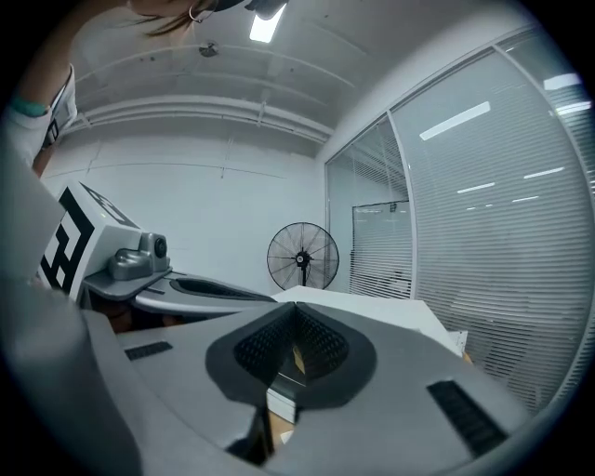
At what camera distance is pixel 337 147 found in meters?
1.573

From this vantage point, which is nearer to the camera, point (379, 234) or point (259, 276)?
point (379, 234)

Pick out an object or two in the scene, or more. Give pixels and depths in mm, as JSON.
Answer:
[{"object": "microwave", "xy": [372, 311], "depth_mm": 278}]

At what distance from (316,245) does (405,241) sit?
0.887 metres

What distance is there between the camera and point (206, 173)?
1513mm

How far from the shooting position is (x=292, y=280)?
1494mm

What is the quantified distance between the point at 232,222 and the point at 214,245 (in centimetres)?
35.4

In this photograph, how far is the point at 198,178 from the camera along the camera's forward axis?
4.828 ft

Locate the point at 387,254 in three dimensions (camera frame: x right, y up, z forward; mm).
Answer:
(690, -149, 979)

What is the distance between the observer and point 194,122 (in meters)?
1.438

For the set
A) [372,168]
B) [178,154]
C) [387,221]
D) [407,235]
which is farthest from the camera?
[178,154]

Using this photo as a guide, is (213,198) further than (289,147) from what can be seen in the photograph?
No

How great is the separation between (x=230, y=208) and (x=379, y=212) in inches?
63.29

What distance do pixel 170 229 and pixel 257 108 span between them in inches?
68.36

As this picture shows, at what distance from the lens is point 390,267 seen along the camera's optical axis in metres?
0.944

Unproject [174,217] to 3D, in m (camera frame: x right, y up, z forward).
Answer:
(-1.467, 0.213, 1.344)

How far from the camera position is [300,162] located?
79.06 inches

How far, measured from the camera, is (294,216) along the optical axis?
6.225 ft
